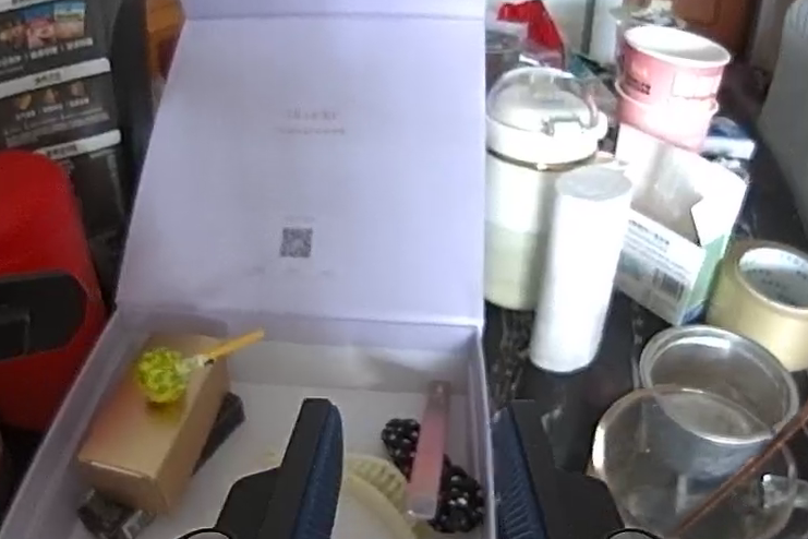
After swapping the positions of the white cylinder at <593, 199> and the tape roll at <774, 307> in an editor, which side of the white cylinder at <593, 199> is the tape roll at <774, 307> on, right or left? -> Left.
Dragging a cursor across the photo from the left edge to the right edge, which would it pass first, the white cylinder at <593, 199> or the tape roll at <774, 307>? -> The white cylinder.
